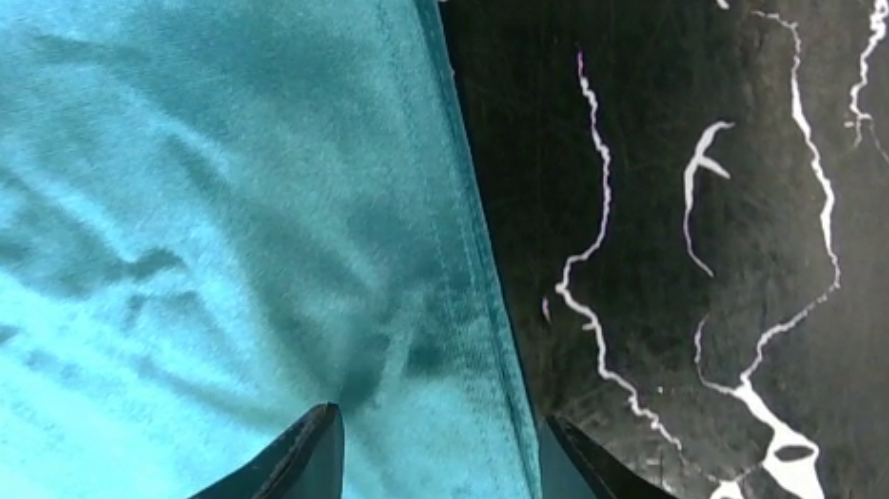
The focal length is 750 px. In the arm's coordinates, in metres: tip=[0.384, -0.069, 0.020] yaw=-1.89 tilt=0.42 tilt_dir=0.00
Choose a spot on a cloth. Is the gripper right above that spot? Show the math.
Cloth: pixel (153, 204)
Going straight down, the gripper lands at: (439, 404)
Offset right in the picture ~ -0.055 m
Offset up in the picture ~ 0.042 m
Picture right, in the arm's axes = (cos(yaw), sin(yaw)) = (cos(-1.89), sin(-1.89)) = (-0.314, -0.949)
Picture up, in the arm's axes = (-sin(yaw), cos(yaw)) = (0.949, -0.314)
Move = offset right * picture right + offset up * picture up = -0.055 * (-0.314, -0.949) + 0.042 * (0.949, -0.314) = (0.057, 0.039) m
Goal = tip + move = (0.384, -0.069) + (0.057, 0.039) = (0.441, -0.030) m
Length of the move = sqrt(0.057**2 + 0.039**2) = 0.069 m
Lined up (within 0.02 m)? 0.069 >= 0.02, so no
